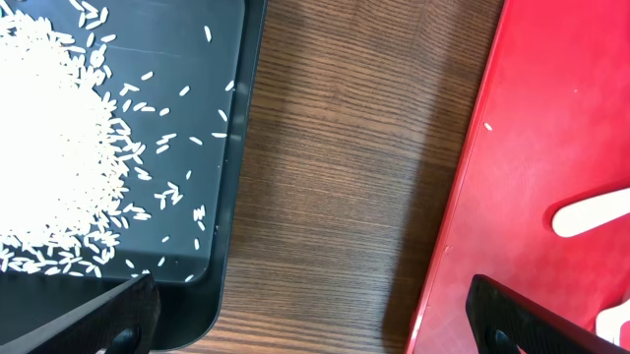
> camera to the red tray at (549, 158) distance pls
20.8 centimetres
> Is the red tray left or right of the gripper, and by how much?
15.4 centimetres right
